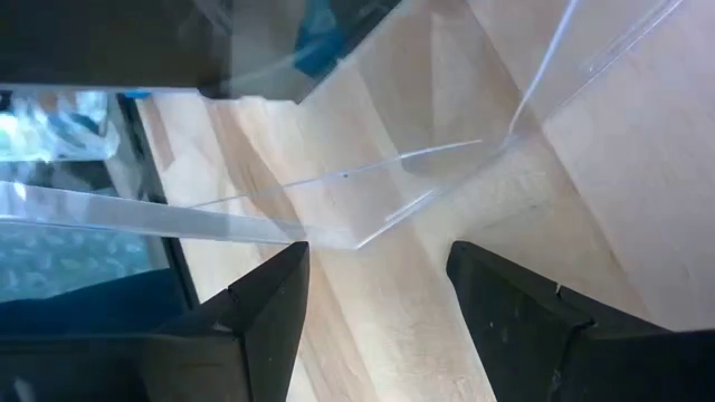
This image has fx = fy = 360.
the surface at (x=297, y=102) depth from viewpoint = 137 millimetres
sensor-to-surface at (x=474, y=232) distance = 99 millimetres
the surface at (x=654, y=68) range from camera = 73 millimetres
the surface at (x=496, y=97) observed depth = 94 millimetres
real distance the surface at (x=572, y=212) to the surface at (x=314, y=354) = 105 millimetres
